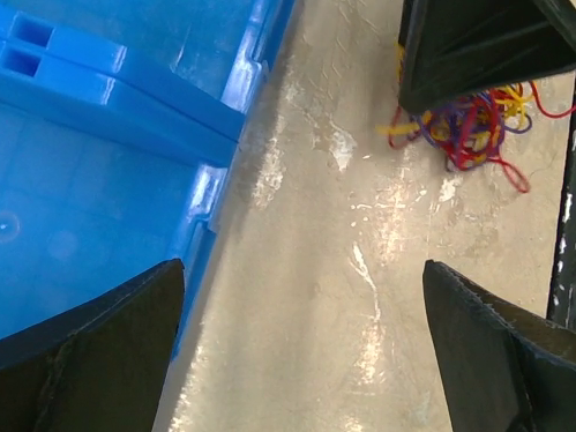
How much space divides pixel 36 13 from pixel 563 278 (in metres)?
0.35

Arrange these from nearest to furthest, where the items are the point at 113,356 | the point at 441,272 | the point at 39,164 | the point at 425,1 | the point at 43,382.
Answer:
the point at 43,382 → the point at 113,356 → the point at 441,272 → the point at 425,1 → the point at 39,164

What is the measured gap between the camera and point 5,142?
0.26 metres

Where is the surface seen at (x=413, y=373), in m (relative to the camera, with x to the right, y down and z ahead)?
(0.074, 0.092, 0.261)

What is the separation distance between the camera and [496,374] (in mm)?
86

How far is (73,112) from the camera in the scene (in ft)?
0.61

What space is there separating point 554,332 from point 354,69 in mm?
212

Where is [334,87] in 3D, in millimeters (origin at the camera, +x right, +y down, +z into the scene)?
(28, -77, 265)

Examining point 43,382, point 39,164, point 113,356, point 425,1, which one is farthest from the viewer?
point 39,164

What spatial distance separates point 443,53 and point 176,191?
160 millimetres

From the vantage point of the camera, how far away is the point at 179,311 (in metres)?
0.15

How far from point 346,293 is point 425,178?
83 mm

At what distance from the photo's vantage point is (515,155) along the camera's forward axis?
0.869ft

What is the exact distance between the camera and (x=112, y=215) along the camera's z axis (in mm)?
258

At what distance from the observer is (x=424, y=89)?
19.2 cm

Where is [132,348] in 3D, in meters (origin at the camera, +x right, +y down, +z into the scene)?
(-0.037, 0.031, 0.112)

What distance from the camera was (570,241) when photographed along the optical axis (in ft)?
0.86

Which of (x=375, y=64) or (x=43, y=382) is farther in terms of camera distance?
(x=375, y=64)

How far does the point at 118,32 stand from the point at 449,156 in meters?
0.21

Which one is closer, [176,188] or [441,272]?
[441,272]

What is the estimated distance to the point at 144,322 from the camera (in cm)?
12.0

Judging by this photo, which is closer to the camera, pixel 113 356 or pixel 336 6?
pixel 113 356

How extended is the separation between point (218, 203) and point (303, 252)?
2.70 inches
